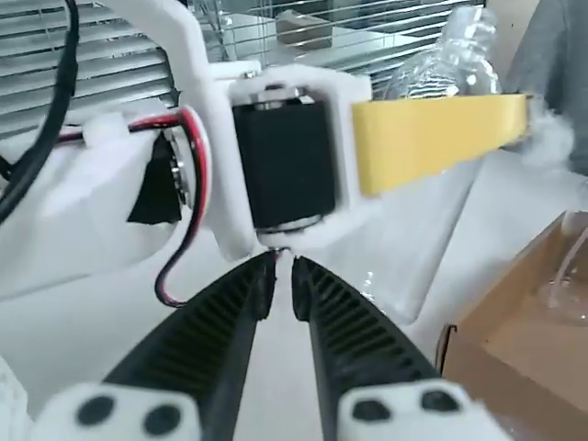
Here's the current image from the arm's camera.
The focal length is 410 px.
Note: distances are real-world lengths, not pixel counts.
Query: How far does the spot at 41,21 sit from the spot at 106,317?
Result: about 39.6 centimetres
Query: How do the spot at 308,95 and the spot at 529,292 compare, which is closer to the camera?
Result: the spot at 308,95
Query: Which would the camera see as farther away: the spot at 106,317 or the spot at 545,91?
Result: the spot at 545,91
